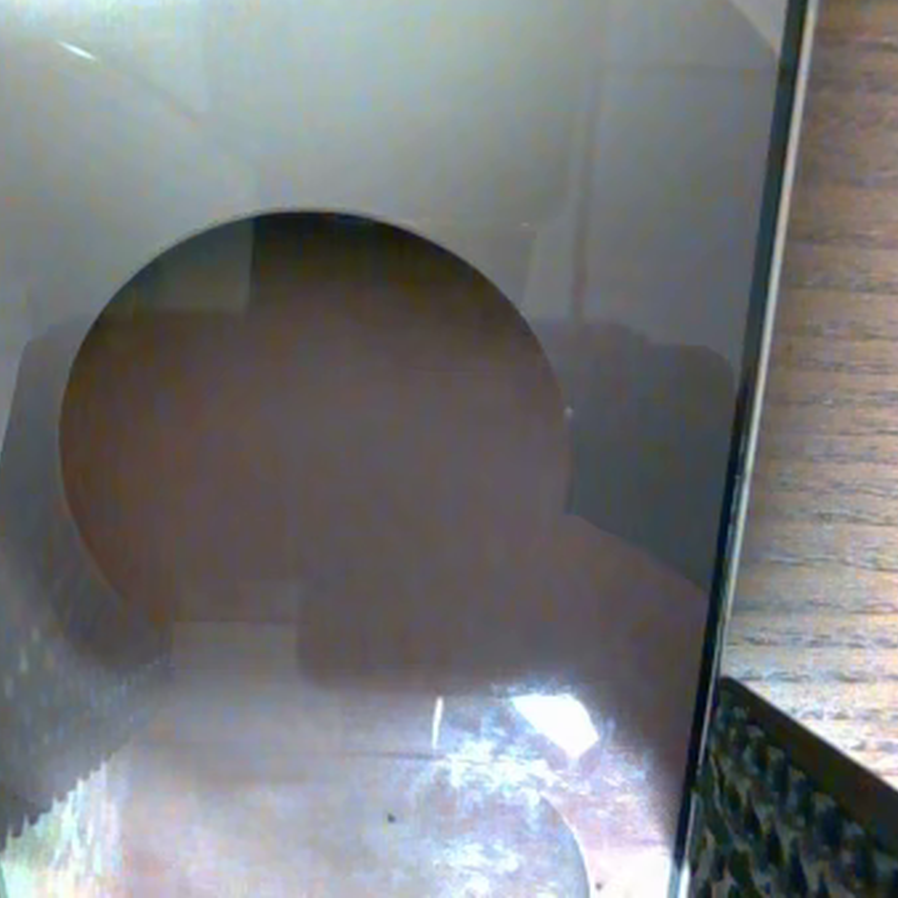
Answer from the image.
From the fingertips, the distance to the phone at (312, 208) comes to 5.6 centimeters.
